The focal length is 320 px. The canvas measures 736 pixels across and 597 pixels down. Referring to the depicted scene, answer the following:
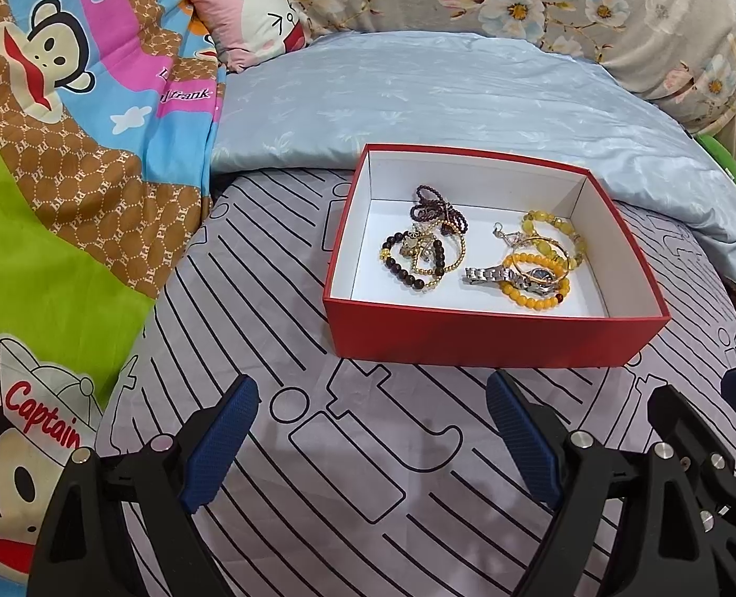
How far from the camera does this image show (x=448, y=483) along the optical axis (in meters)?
0.165

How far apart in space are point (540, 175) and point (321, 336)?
0.253 metres

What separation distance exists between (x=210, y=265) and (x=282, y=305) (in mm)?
91

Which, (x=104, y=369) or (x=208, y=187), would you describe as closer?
(x=104, y=369)

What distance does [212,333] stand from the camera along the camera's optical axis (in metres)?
0.229

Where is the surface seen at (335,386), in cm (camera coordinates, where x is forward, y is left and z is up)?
(20.6, 2.1, -5.8)

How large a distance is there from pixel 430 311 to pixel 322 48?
2.937ft

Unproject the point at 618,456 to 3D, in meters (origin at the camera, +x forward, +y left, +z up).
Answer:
(0.059, -0.066, -0.043)

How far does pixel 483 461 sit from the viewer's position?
17.0 cm

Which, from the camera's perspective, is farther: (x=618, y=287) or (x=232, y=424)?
(x=618, y=287)

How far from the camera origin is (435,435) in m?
0.183

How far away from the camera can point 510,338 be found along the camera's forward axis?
0.173 metres

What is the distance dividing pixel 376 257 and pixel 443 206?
81mm

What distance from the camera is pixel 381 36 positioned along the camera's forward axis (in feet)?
2.362

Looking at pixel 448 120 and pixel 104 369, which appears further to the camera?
pixel 448 120

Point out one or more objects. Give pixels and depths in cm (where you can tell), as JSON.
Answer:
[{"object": "dark bead bracelets", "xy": [414, 261]}, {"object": "orange bead bracelet", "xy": [529, 300]}, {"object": "open red cardboard box", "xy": [496, 335], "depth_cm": 17.1}, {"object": "pale yellow bead bracelet", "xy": [554, 230]}, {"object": "silver metal wristwatch", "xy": [506, 276], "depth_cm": 24.0}]

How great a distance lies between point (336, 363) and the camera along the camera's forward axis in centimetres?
21.6

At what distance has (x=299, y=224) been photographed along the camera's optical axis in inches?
11.89
